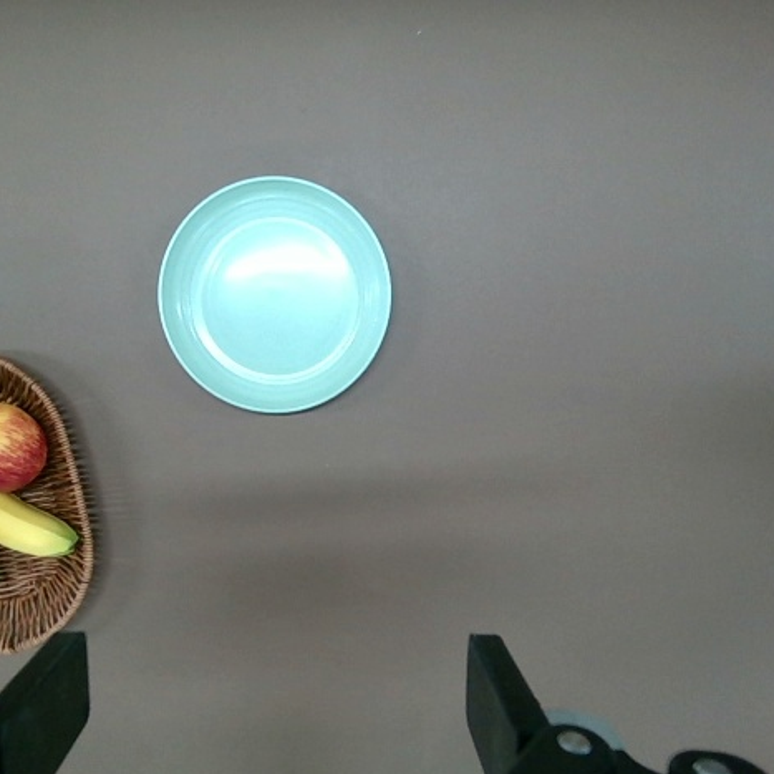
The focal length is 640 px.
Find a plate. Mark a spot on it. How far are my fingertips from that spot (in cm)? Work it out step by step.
Where the fingertips would meet: pixel (279, 647), depth ≈ 16.4 cm
Plate: pixel (275, 289), depth ≈ 56.2 cm
Ahead = object depth - fingertip depth = 56.2 - 16.4 = 39.8 cm
Right of the fingertips ≈ -2.8 cm
Down from the fingertips ≈ -16.3 cm
Distance = √(ahead² + right² + down²) = √(39.8² + (-2.8)² + (-16.3)²) = 43.1 cm
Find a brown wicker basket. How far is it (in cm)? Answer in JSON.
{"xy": [4, 620], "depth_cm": 58.7}
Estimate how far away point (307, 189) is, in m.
0.537
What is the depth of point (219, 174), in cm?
55.6
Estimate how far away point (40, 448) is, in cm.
53.9
